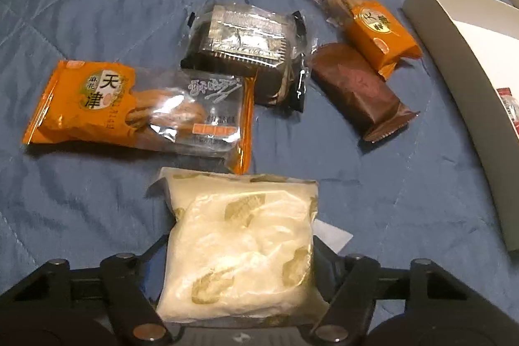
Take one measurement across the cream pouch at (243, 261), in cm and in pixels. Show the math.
True span ~ 6.4 cm
Edge pixels: (240, 317), (249, 175)
Apparent span = sqrt((249 - 240)**2 + (317 - 175)**2) = 142 px
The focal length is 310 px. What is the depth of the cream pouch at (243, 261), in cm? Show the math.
Depth = focal length * true span / apparent span = 310 * 6.4 / 142 = 14.0 cm
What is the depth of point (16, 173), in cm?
14.9
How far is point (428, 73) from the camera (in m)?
0.235
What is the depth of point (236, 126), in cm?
15.6
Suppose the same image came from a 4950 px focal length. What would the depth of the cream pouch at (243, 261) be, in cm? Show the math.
Depth = focal length * true span / apparent span = 4950 * 6.4 / 142 = 223.1 cm
